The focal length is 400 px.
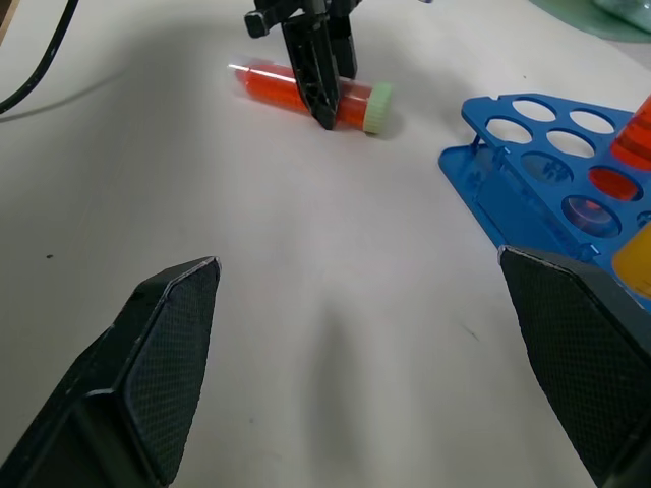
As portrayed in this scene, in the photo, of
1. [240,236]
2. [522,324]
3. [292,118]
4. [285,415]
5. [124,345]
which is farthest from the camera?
[292,118]

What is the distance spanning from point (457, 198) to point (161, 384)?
0.715ft

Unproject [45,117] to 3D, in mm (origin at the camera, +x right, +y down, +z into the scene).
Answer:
(-166, -75, 240)

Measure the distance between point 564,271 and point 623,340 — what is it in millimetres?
17

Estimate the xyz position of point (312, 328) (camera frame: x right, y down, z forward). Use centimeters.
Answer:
(-0.3, 3.7, 17.4)

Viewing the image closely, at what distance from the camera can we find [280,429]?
0.146 metres

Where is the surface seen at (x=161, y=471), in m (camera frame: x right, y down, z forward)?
(-0.026, 0.037, 0.065)

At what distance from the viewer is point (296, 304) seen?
7.11 inches

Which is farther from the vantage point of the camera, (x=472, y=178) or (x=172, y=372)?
(x=472, y=178)

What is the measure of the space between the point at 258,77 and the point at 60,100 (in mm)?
126

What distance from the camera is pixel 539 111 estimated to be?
0.903 feet

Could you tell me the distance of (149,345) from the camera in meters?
0.063

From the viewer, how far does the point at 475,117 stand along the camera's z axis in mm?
231

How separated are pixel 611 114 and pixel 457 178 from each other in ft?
0.352

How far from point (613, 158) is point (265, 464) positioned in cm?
23.5

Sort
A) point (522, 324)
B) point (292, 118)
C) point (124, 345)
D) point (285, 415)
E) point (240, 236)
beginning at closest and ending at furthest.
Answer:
point (124, 345) < point (522, 324) < point (285, 415) < point (240, 236) < point (292, 118)

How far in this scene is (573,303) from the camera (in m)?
0.072

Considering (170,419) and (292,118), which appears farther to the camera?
(292,118)

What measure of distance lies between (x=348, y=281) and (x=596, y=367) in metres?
0.131

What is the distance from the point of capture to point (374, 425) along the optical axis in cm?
15.1

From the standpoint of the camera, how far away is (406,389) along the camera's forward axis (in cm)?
16.1

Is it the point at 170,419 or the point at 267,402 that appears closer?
the point at 170,419

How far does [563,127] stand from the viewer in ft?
0.774
